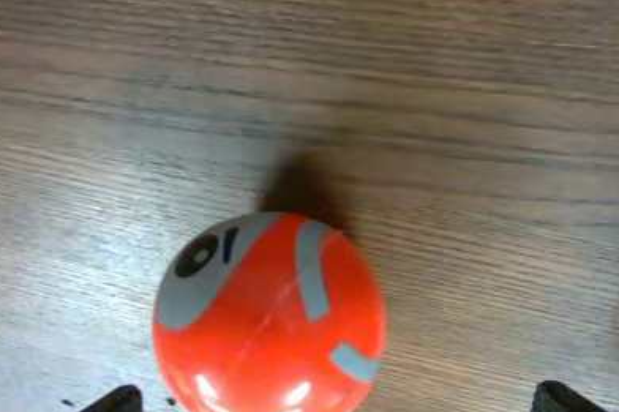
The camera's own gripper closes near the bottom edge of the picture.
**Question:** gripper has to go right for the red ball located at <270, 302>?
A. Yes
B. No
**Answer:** B

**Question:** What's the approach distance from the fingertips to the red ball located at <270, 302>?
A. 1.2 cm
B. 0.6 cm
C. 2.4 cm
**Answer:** C

